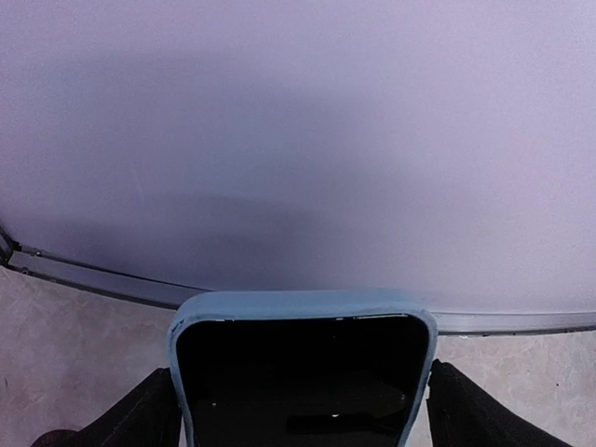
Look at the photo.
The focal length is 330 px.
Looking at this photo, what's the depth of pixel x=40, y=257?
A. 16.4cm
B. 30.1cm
B.
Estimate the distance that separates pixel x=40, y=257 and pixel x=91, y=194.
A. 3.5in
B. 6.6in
B.
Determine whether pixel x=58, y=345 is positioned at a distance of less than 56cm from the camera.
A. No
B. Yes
B.
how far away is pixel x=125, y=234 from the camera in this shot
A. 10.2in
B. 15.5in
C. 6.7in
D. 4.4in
A.
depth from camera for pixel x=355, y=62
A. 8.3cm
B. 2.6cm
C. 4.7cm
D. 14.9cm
D.
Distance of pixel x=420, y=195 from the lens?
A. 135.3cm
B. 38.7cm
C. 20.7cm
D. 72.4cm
C.
